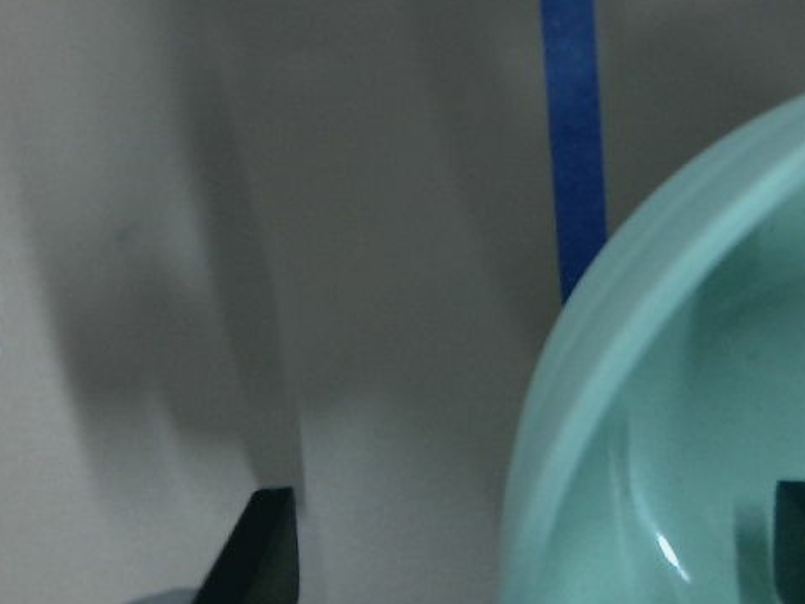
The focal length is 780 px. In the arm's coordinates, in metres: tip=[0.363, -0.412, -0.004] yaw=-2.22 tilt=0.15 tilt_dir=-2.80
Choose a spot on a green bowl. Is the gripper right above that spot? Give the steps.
Green bowl: pixel (794, 315)
Going straight down, the gripper lands at: (530, 502)
Offset right in the image ≈ 0.052 m
Offset up in the image ≈ 0.038 m
Image right, in the arm's axes = (cos(yaw), sin(yaw)) = (cos(-2.22), sin(-2.22)) = (-0.605, -0.797)
Image up, in the arm's axes = (-sin(yaw), cos(yaw)) = (0.797, -0.605)
Move = offset right * image right + offset up * image up = 0.052 * (-0.605, -0.797) + 0.038 * (0.797, -0.605) = (-0.001, -0.064) m
Target = tip + move = (0.363, -0.412) + (-0.001, -0.064) = (0.362, -0.476) m
Distance to move = sqrt((-0.001)^2 + (-0.064)^2) = 0.064 m
Lined up (within 0.02 m)? 0.064 >= 0.02, so no
